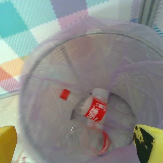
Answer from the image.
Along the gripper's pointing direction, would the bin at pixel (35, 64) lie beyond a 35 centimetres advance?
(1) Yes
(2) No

(2)

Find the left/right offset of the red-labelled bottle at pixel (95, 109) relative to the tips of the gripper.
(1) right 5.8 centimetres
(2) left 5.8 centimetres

(1)

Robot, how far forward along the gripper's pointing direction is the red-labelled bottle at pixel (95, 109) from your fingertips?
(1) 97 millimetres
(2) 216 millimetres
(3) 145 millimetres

(2)

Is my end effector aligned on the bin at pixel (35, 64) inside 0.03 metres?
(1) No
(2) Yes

(1)

